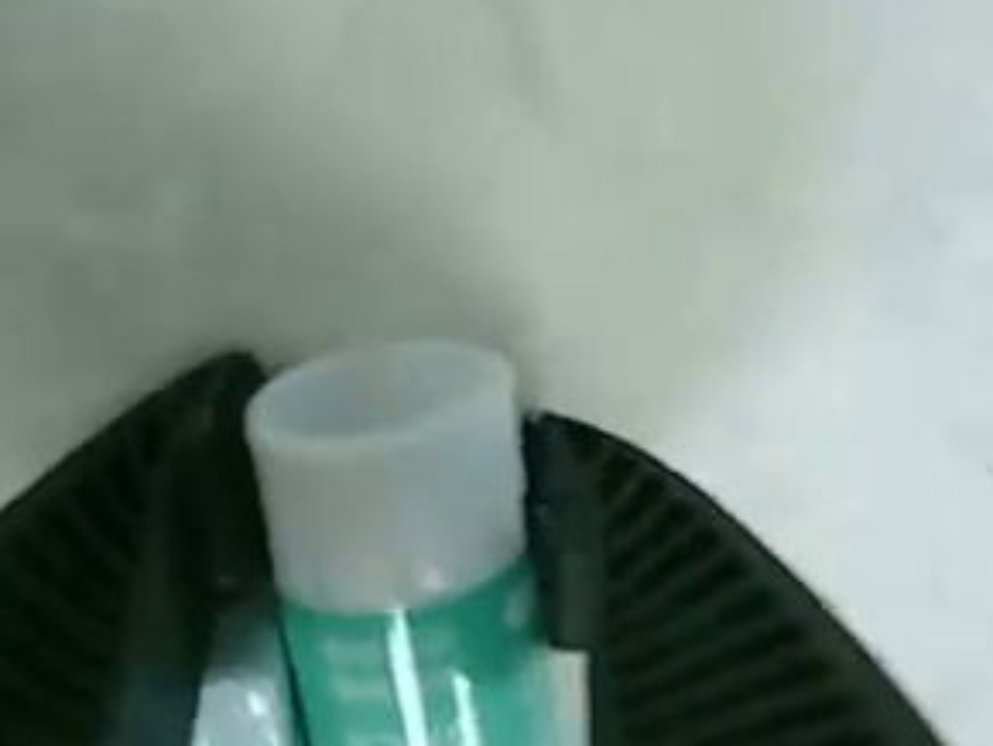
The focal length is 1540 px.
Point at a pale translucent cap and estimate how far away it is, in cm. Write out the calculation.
Pixel: (388, 446)
Opposite edges: (260, 494), (518, 457)
Span in pixels = √((518 − 260)² + (494 − 457)²) = 261 px
Physical span ≈ 2.0 cm
Depth = focal length × physical span / span in pixels = 1540 × 2.0 / 261 = 11.8 cm
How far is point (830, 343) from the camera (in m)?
0.15
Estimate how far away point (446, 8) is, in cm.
13.1
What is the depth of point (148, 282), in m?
0.13
